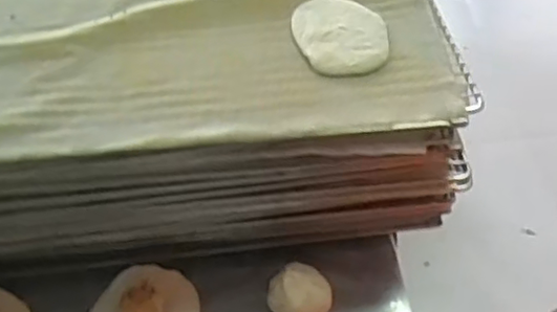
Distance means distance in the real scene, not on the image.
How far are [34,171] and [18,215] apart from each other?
0.185 ft

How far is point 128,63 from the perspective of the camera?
590mm

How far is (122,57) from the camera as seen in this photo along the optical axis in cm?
59.4

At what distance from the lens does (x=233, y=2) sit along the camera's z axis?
2.070ft

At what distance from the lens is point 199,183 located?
0.563 metres

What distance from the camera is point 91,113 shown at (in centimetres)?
55.7

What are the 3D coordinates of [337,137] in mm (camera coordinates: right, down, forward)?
(46, -14, 532)

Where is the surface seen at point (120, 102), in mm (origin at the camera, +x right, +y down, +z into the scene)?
(-129, -44, 563)

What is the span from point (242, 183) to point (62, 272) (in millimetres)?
199

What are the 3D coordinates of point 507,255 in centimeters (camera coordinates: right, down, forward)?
(51.8, 22.7, 150.7)

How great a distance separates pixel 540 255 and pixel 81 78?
1.237 metres

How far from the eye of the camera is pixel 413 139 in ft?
1.764

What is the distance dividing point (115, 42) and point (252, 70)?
12.4cm

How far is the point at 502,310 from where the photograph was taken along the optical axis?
1.425m

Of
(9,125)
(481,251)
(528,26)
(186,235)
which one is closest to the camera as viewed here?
(9,125)

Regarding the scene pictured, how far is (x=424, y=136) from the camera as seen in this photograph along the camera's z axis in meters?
0.536

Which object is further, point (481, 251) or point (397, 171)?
point (481, 251)

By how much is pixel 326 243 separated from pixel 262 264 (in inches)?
2.48

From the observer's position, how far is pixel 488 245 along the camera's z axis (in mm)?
1517

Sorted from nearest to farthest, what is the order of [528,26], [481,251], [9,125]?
[9,125], [481,251], [528,26]

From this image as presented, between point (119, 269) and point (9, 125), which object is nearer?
point (9, 125)

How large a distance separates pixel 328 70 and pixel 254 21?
0.306ft

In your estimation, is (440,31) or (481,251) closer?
(440,31)
